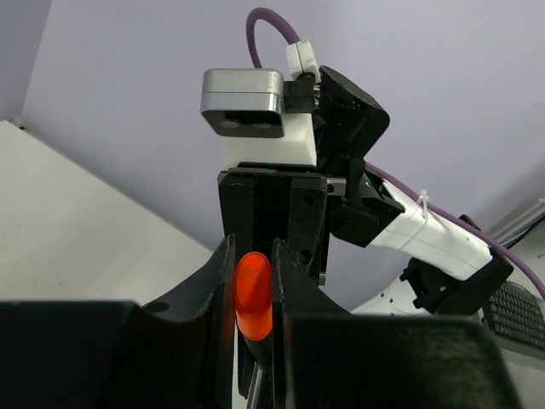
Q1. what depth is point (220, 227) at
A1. Around 0.85 metres.

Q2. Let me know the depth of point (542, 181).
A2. The depth is 0.69 metres.

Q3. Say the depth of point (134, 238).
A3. Maybe 0.69 metres.

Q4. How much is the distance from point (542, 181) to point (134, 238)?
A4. That's roughly 0.86 metres.

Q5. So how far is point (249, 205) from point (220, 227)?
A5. It's about 0.66 metres.

